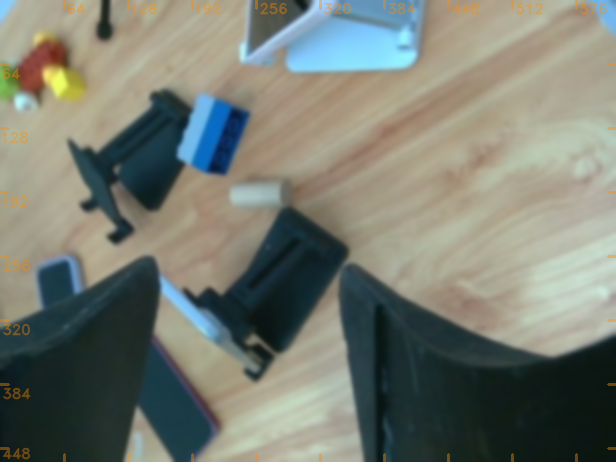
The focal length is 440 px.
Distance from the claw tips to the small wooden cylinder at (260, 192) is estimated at 22.5 cm.
